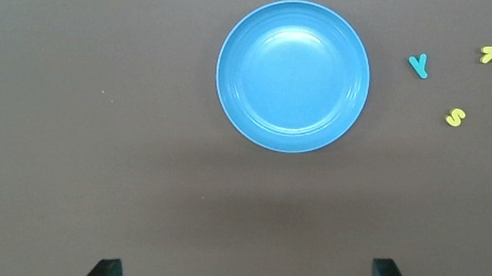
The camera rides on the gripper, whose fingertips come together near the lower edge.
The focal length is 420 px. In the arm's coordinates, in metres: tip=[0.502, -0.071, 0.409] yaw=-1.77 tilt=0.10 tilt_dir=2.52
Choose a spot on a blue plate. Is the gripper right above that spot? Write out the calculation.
Blue plate: at (293, 76)
Spot straight below the gripper: (280, 101)
Offset right in the picture ≈ 0.018 m
Offset up in the picture ≈ 0.033 m
Picture right, in the arm's axes = (cos(yaw), sin(yaw)) = (cos(-1.77), sin(-1.77)) = (-0.198, -0.980)
Picture up, in the arm's axes = (-sin(yaw), cos(yaw)) = (0.980, -0.198)
Move = offset right * picture right + offset up * picture up = 0.018 * (-0.198, -0.980) + 0.033 * (0.980, -0.198) = (0.029, -0.024) m
Goal = tip + move = (0.502, -0.071) + (0.029, -0.024) = (0.531, -0.095) m
Length of the move = sqrt(0.029^2 + (-0.024)^2) = 0.038 m
Lined up (within 0.02 m)? 0.038 >= 0.02, so no
